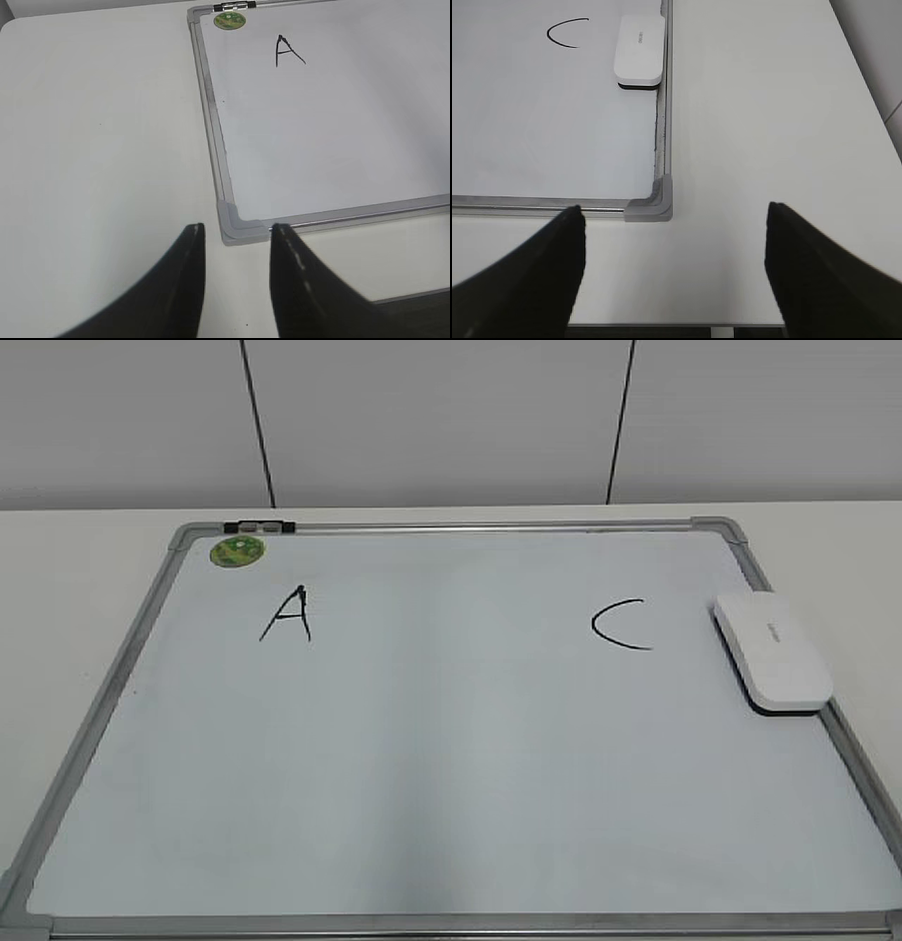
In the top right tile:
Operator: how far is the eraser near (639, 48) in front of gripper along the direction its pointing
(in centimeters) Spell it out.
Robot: Thirty-seven centimetres
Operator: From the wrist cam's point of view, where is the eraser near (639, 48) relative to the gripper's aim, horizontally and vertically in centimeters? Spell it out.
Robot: Left four centimetres; up one centimetre
